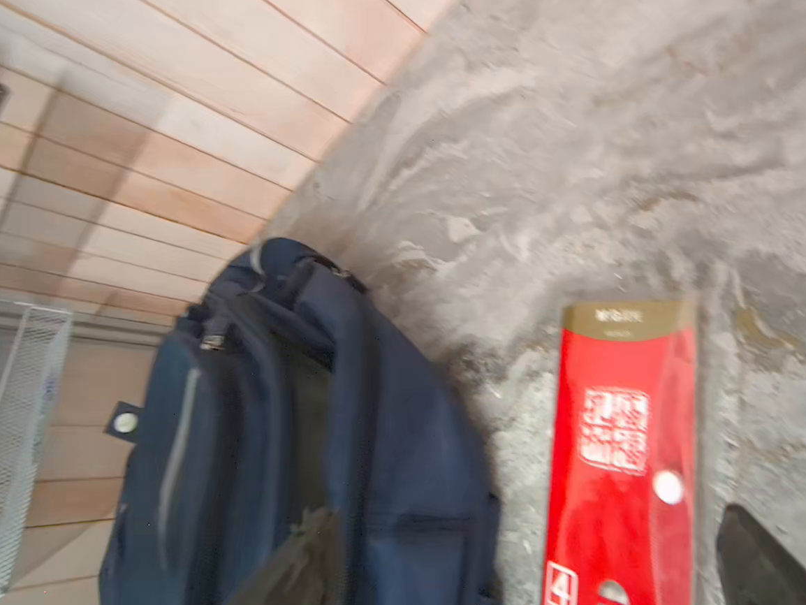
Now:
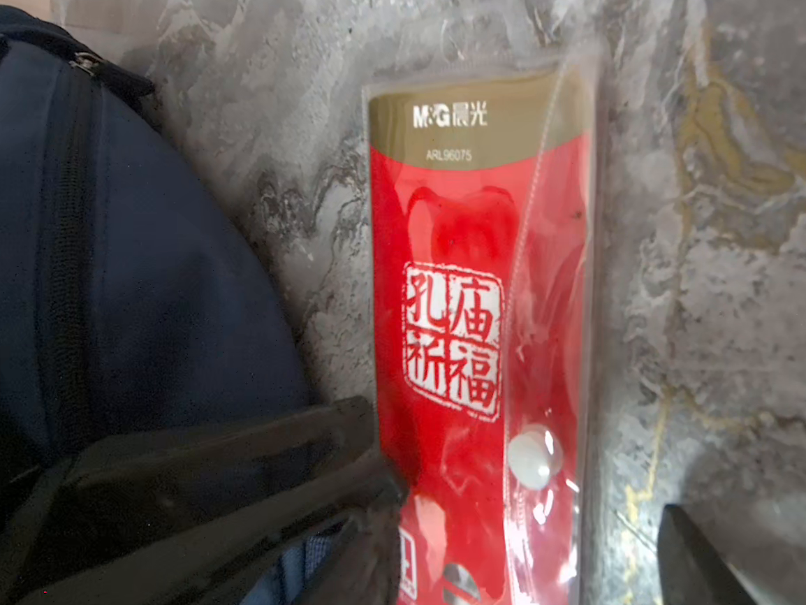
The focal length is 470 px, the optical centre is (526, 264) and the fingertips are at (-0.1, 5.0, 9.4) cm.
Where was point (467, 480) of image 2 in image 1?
[622, 514]
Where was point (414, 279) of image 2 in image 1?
[592, 397]
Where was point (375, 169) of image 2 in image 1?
[566, 340]
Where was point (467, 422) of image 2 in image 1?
[623, 477]
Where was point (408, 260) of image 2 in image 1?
[589, 387]
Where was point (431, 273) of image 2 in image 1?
[604, 393]
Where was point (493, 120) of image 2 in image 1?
[644, 319]
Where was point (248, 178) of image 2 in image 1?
[448, 347]
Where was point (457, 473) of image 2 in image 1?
[615, 511]
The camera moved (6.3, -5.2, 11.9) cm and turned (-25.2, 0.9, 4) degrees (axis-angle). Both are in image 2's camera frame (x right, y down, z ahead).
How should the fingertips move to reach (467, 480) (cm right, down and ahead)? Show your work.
In image 1: (622, 514)
Lens distortion: small
Without the rotation = (622, 514) rotated by (25.2, -0.9, -4) degrees = (612, 281)
Shift in y = 281 - 480 = -199 px
Pixels from centre = 281 - 264 = 17 px
Depth = (focal length · move down - pixels from centre · move ahead) / shift = (470 · (-5.2) - 17 · 11.9) / (-199) = (-2444 - 202.3) / (-199) = -2646.3 / (-199) = 13.3 cm
Right of the camera ≈ -1.7 cm
Down from the camera ≈ 5.8 cm
From the fingertips = (right, down, depth) - fingertips = (-1.7, 5.8, 13.3) - (-0.1, 5.0, 9.4) = (-1.6, 0.8, 3.9) cm
Between the fingers? no
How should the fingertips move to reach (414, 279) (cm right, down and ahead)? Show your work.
In image 1: (592, 397)
Lens distortion: small
Without the rotation = (592, 397) rotated by (25.2, -0.9, -4) degrees = (585, 182)
Shift in x = 585 - 414 = 171 px
Pixels from centre = 585 - 526 = 59 px
Depth = (focal length · move right - pixels from centre · move ahead) / shift = (470 · 6.3 - 59 · 11.9) / 171 = (2961 - 702.1) / 171 = 2258.9 / 171 = 13.2 cm
Right of the camera = (x - centre x) · depth / focal length = (414 - 526) · 13.2 / 470 = -3.1 cm
Down from the camera = (y - centre y) · depth / focal length = (279 - 264) · 13.2 / 470 = 0.4 cm
From the fingertips = (right, down, depth) - fingertips = (-3.1, 0.4, 13.2) - (-0.1, 5.0, 9.4) = (-3.0, -4.6, 3.8) cm
Between the fingers? no
